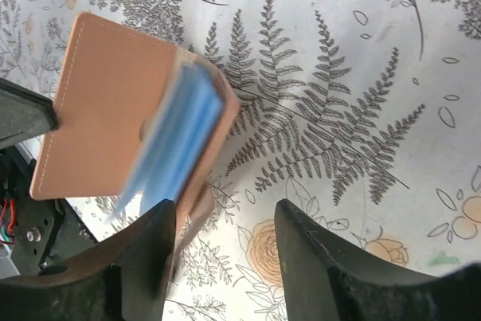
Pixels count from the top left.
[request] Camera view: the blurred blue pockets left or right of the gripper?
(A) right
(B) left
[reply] (B) left
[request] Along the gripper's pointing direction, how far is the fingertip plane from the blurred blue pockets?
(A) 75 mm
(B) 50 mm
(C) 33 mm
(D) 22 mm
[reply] (C) 33 mm
